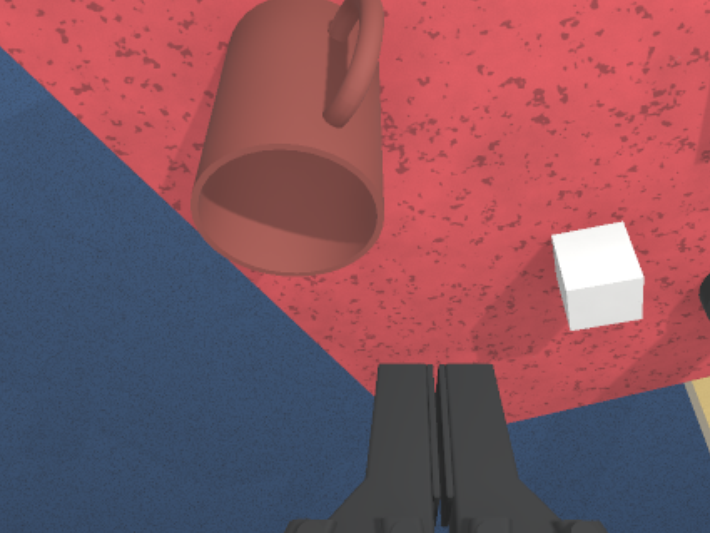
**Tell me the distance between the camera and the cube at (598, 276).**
About 416 millimetres from the camera.

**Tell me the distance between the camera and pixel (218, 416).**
About 2435 millimetres from the camera.

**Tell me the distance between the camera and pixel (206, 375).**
About 2200 millimetres from the camera.

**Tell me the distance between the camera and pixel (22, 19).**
About 326 millimetres from the camera.

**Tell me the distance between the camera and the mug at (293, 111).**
About 254 millimetres from the camera.

